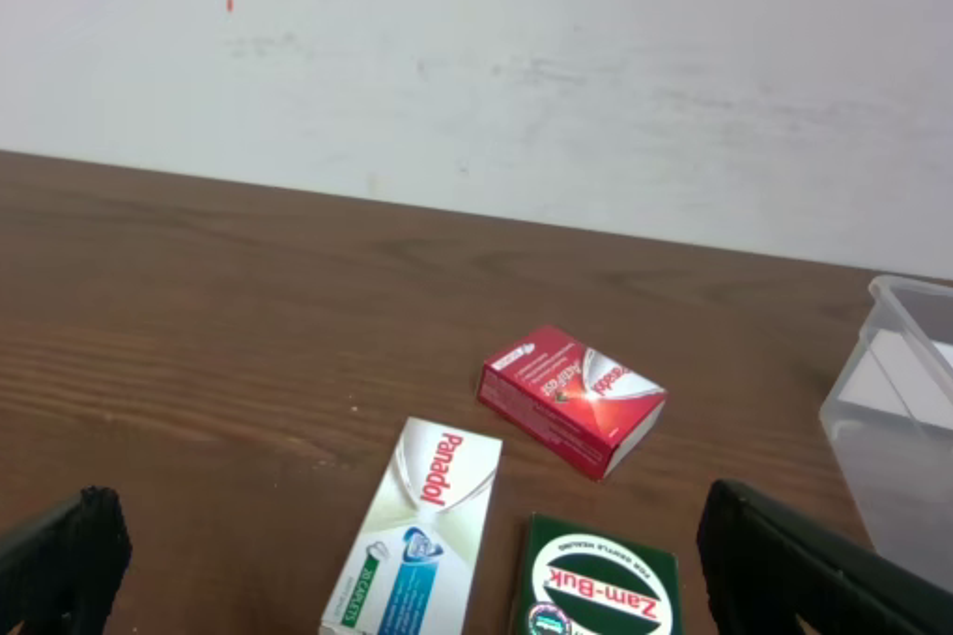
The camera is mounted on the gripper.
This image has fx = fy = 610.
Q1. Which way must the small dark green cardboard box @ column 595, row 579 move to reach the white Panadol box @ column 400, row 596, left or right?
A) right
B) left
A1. B) left

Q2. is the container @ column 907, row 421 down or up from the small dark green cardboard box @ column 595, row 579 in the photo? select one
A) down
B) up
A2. B) up

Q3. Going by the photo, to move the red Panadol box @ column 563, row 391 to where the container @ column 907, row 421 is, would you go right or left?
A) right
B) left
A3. A) right

